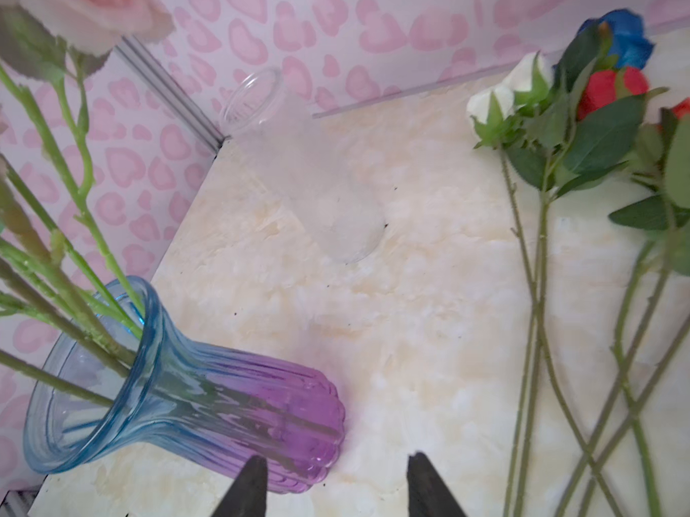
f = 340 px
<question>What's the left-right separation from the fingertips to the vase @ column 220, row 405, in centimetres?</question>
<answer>Just about 7.1 cm left.</answer>
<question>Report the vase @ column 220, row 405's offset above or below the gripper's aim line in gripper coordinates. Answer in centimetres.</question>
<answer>Move the gripper 8.1 cm down.</answer>
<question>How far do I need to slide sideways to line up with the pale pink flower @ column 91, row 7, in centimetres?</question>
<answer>Close to 7.4 cm left.</answer>
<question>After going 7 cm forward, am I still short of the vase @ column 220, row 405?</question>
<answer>yes</answer>
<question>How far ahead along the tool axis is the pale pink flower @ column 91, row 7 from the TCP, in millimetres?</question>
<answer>70 mm in the pointing direction.</answer>
